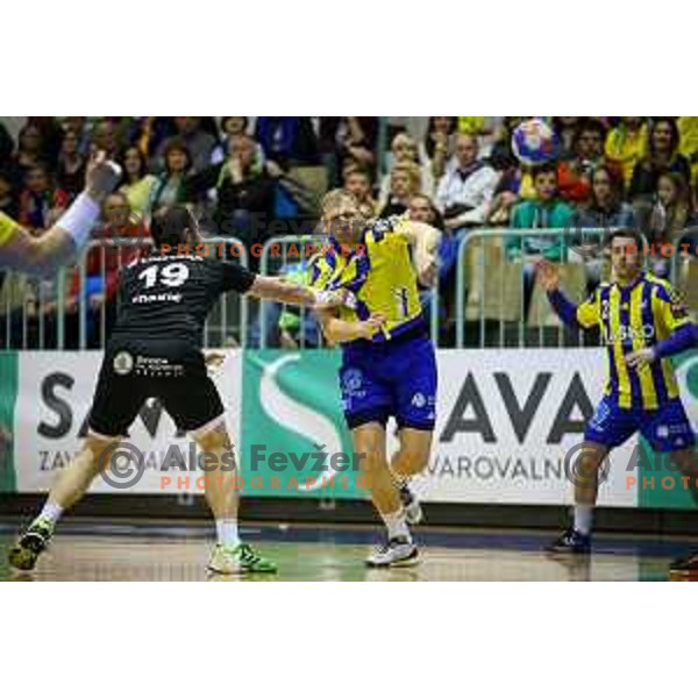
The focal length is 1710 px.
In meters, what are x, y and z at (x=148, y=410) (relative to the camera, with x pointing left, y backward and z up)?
(1.48, -12.59, -0.45)

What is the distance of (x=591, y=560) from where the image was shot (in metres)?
10.1

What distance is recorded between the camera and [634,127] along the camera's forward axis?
37.5 feet

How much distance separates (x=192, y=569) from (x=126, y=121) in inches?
170

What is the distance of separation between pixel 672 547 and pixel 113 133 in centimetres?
504

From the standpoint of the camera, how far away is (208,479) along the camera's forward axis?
9.11 metres

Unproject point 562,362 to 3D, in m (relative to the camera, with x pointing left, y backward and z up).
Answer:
(-1.46, -11.72, -0.09)

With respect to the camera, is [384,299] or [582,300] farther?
[582,300]

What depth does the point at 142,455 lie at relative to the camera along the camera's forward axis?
41.2 feet

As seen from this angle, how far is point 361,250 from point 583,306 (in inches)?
71.5

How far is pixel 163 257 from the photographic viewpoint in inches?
364

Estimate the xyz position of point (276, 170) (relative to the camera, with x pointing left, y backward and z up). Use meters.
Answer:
(0.53, -12.36, 1.29)

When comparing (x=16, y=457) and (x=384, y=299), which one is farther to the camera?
(x=16, y=457)

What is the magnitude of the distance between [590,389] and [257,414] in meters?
2.45

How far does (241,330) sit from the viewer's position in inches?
498

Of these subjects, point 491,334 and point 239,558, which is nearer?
point 239,558

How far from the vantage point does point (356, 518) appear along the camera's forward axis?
12250 mm

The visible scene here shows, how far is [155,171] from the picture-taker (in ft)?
41.3

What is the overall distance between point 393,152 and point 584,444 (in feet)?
9.39

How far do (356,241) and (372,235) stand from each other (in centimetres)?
11

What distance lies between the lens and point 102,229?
12.7m
